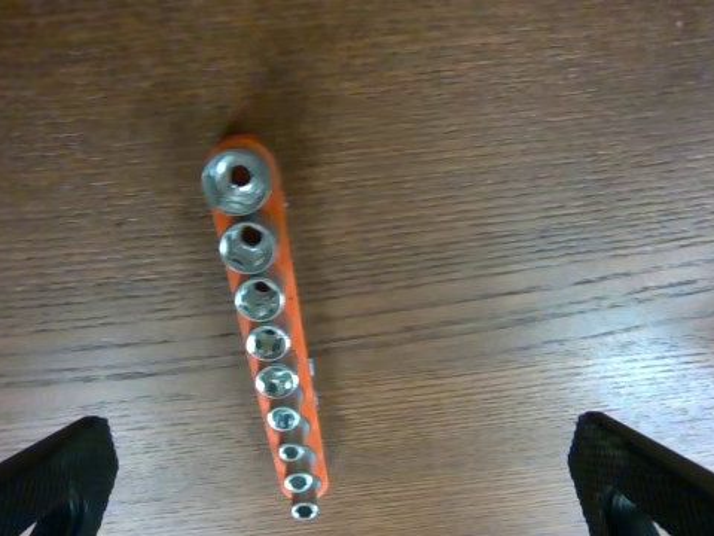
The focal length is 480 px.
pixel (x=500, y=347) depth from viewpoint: 6.3 in.
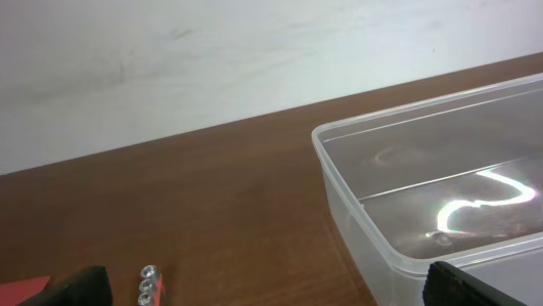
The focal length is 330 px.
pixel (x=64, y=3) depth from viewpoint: 19.7 in.
